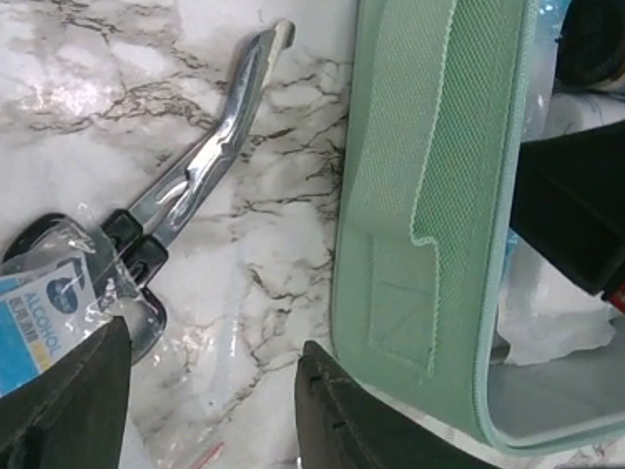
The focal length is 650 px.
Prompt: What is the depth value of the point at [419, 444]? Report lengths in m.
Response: Approximately 0.09 m

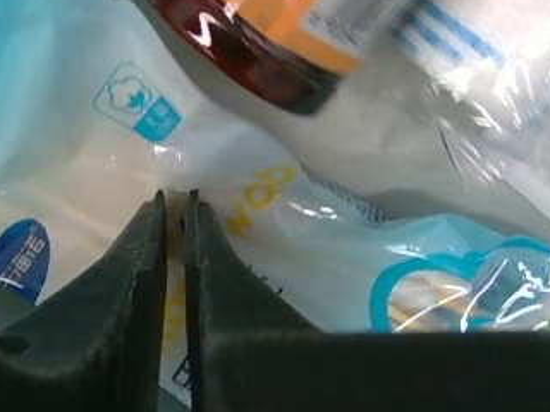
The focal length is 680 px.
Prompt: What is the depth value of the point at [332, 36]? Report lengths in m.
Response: Approximately 0.11 m

